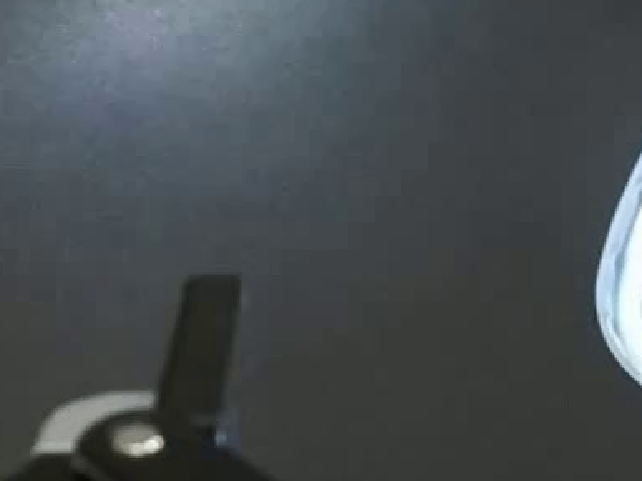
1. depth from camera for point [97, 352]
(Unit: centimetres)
49.2cm
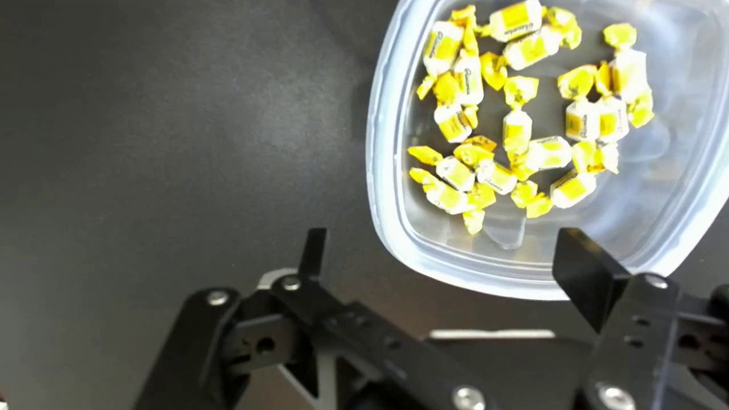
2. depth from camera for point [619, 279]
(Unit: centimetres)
12.5cm
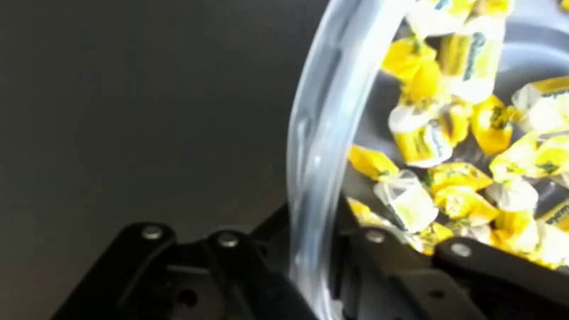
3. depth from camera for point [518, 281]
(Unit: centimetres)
11.7cm
